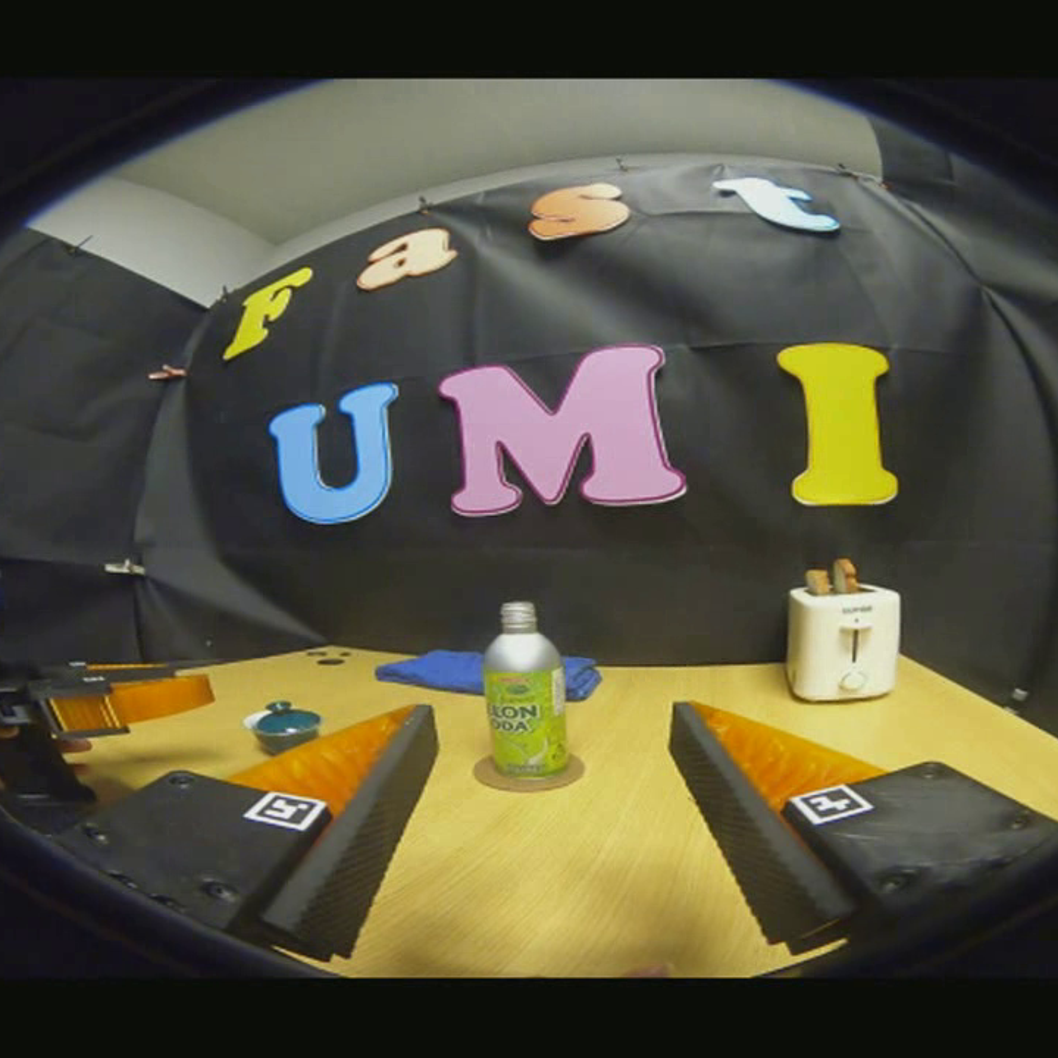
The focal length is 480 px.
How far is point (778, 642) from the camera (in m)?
0.671
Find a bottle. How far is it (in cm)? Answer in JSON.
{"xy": [522, 670], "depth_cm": 38.0}
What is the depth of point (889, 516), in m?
0.595
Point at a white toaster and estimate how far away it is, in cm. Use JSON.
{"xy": [842, 626], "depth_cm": 48.1}
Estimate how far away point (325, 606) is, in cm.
92.0
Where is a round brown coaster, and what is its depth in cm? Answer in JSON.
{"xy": [490, 776], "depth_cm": 39.6}
